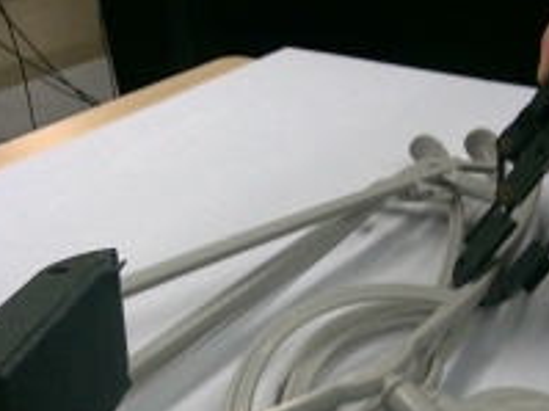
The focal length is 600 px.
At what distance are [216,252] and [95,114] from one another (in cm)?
37.0

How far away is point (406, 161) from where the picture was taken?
0.451 metres

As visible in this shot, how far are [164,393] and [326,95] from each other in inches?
14.82

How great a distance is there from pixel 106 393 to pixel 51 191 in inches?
15.26

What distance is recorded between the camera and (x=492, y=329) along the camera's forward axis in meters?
0.292

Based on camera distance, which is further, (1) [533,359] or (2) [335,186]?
(2) [335,186]

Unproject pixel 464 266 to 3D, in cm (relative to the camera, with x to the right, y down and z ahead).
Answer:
(8.6, 2.7, 26.5)

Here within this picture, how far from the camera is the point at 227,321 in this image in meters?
0.304

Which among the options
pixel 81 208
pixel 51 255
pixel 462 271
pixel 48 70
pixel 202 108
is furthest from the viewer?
pixel 48 70

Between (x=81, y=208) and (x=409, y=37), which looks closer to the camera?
(x=81, y=208)

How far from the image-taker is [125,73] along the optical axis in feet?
5.120

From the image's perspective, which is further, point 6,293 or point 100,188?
point 100,188

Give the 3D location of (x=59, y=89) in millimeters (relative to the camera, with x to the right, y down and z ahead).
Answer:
(-636, -341, 1830)

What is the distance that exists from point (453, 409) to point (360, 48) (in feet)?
3.518

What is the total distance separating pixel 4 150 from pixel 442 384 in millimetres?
465

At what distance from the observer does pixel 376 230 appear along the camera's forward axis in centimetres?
37.7

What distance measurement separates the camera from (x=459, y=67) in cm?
108.5

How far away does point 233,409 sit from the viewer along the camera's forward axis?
232mm

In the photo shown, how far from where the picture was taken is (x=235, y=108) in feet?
1.849

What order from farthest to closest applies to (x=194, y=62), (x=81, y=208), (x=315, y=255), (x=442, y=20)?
(x=194, y=62), (x=442, y=20), (x=81, y=208), (x=315, y=255)

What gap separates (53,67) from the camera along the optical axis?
1790 millimetres

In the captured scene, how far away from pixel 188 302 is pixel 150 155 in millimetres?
196

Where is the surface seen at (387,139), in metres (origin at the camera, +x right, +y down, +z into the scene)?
(0.092, -0.053, 0.487)
